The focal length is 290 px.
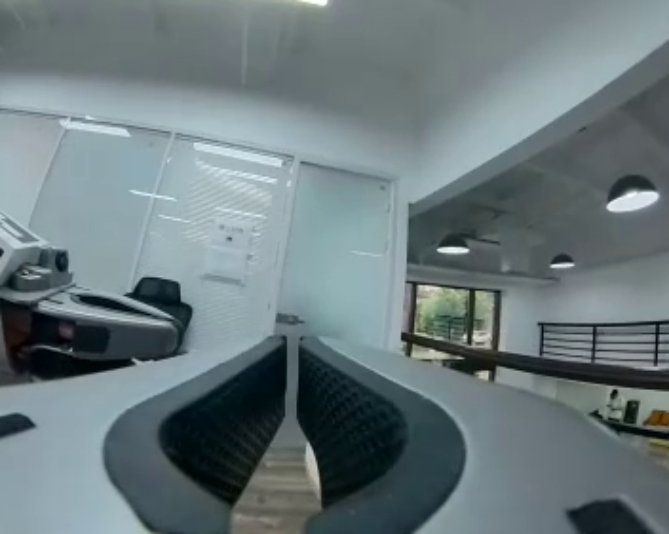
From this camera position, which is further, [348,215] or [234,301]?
[348,215]

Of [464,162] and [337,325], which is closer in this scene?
[464,162]

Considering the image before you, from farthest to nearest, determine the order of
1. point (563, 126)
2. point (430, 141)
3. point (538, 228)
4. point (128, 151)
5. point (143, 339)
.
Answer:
point (538, 228), point (430, 141), point (128, 151), point (563, 126), point (143, 339)

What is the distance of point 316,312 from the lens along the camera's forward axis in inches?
92.43

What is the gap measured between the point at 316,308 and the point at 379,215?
0.989 m

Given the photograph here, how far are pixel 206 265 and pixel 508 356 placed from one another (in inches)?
82.04

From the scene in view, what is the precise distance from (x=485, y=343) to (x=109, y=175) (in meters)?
8.161

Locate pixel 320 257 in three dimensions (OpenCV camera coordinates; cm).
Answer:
(-11.6, -7.6, 238.1)

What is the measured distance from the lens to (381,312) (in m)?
2.507

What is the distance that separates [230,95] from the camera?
220.7 centimetres

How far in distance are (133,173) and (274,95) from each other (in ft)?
4.806

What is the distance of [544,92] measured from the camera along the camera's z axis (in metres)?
1.206

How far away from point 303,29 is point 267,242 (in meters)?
2.066

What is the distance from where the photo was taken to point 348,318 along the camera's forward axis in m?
2.423

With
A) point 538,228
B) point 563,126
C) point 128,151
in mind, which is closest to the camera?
point 563,126

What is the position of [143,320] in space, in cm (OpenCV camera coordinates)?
(-14.5, 4.7, 19.7)

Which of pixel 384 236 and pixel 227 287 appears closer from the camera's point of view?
pixel 227 287

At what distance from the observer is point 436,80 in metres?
2.259

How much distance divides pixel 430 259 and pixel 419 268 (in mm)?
336

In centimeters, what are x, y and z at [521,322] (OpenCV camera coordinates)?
(494.2, 161.1, 719.5)

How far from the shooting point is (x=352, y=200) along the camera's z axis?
98.35 inches

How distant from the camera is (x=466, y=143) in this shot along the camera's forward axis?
1894 millimetres

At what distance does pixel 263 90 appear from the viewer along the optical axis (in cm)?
229.5
